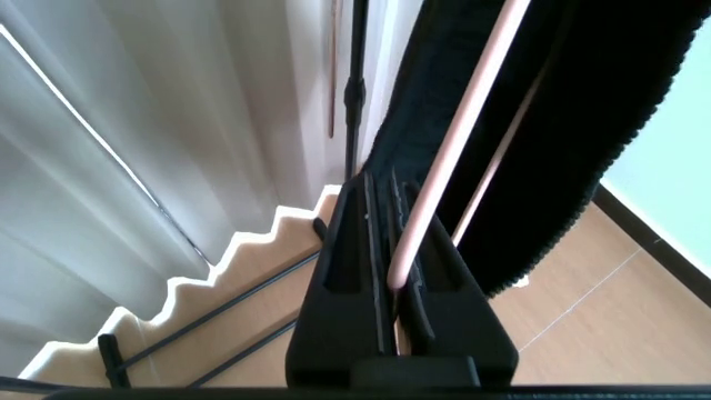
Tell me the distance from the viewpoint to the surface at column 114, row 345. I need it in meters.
About 1.142 m
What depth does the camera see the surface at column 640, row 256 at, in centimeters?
About 134.8 cm
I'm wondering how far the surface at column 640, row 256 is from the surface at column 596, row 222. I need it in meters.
About 0.184 m
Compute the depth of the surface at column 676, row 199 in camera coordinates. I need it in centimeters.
About 119.9 cm
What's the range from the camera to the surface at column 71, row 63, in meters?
About 0.590 m
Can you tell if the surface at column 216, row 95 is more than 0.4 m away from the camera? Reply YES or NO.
YES
